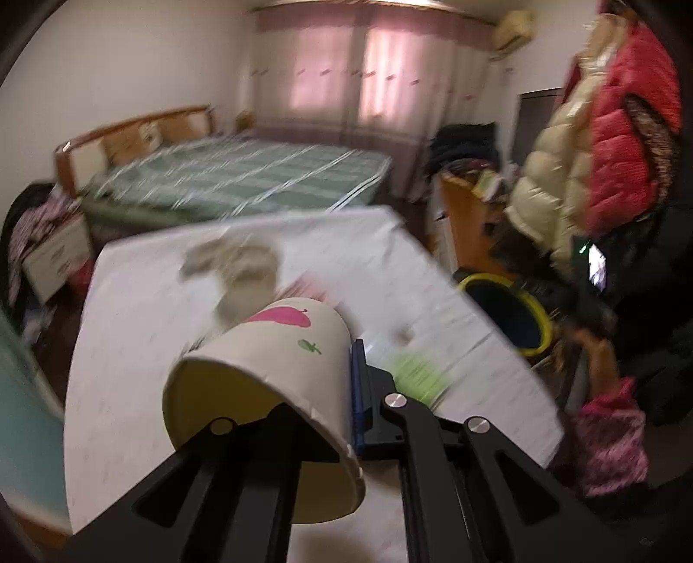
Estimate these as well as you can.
Is the point at (353, 224) or the point at (273, 341) the nearer one? Tell me briefly. the point at (273, 341)
Say the depth of the point at (127, 257). Answer in centimetres. Roughly is fine. Tell me briefly. 36 cm or so.
Does the point at (212, 309) sit beyond the 10 cm mark from the camera? Write 1 for yes and 0 for no. 1
How far is the point at (393, 474) from where the picture was taken? Answer in centimetres. Roughly is fine. Tell me briefly. Around 19 cm.
distance the point at (393, 474) and the point at (212, 309)
Answer in centimetres. Roughly is fine. Tell me briefly. It comes to 29 cm.
